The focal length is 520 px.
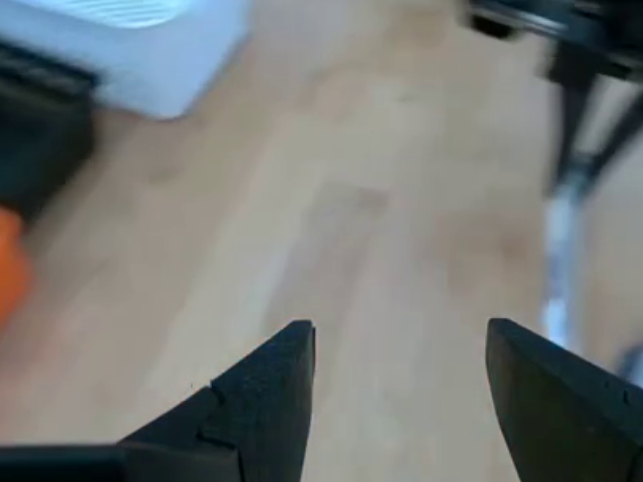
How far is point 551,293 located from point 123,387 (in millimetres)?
253

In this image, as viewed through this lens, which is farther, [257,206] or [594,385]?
[257,206]

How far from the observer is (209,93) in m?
0.395

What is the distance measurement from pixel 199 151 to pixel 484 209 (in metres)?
0.200

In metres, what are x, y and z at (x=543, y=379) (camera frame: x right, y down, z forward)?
(0.034, 0.021, 0.077)

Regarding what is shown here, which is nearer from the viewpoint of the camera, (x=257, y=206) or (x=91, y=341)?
(x=91, y=341)

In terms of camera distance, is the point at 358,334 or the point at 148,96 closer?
the point at 358,334

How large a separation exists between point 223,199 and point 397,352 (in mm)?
150

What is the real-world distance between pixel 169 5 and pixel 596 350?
1.378 feet

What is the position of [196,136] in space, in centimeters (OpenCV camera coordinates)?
(-8.8, -7.5, 37.2)

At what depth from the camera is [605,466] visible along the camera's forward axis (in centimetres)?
6.2

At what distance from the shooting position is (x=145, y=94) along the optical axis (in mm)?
353

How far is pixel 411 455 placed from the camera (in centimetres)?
26.1

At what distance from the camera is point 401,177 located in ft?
1.170

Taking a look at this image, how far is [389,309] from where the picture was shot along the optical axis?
0.998 ft

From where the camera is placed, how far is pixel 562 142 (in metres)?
0.251

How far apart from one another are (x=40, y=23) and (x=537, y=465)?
0.357 m

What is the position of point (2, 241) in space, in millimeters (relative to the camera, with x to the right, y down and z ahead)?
(-155, 0, 259)

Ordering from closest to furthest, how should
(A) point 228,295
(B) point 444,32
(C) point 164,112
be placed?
(A) point 228,295, (C) point 164,112, (B) point 444,32

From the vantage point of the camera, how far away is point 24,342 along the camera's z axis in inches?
11.39

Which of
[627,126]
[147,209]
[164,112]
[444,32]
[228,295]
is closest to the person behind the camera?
[627,126]

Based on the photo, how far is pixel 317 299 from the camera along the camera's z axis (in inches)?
12.07

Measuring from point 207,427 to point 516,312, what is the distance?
275 mm
